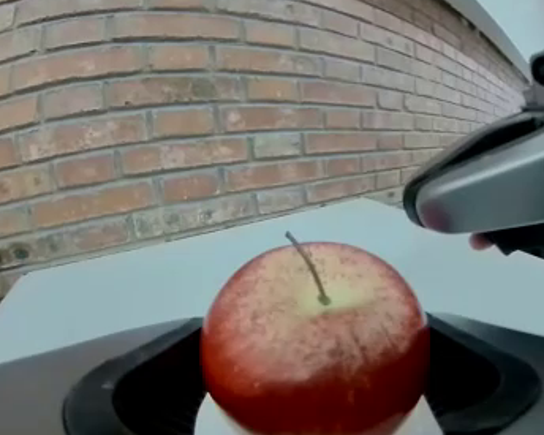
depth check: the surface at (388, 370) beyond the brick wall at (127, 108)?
no
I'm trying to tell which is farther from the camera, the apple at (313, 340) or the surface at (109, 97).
Looks like the surface at (109, 97).
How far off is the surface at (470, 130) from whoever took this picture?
Its depth is about 81.6 centimetres.
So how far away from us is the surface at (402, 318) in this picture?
I'd say 7.3 centimetres.
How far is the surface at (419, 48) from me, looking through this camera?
Roughly 56.8 centimetres.
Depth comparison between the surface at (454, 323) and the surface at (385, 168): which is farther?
Looks like the surface at (385, 168).
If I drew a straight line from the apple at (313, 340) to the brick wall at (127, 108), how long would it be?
Approximately 45.3 centimetres.
